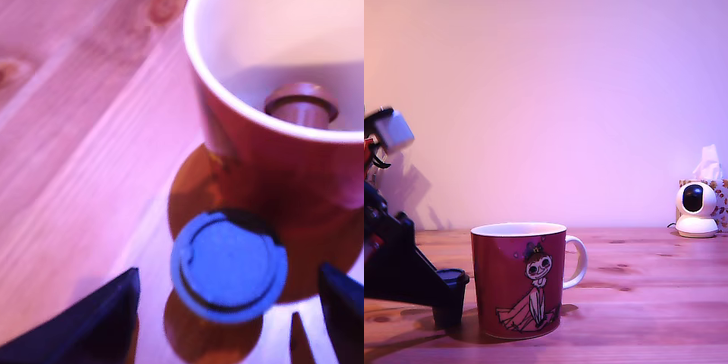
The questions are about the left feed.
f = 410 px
(1) Judging by the image, how wide do you think the capsule located at (228, 264) is in cm?
Solution: 3.6 cm
(2) Estimate the camera's range to the coffee cup located at (330, 76). Report lengths in cm.
Solution: 17.2 cm
(3) Give me the direct distance from the coffee cup located at (330, 76) to the capsule located at (228, 264). Report lengths in cm.
Solution: 9.6 cm
(4) Range to the capsule located at (228, 264) in cm?
Solution: 12.4 cm
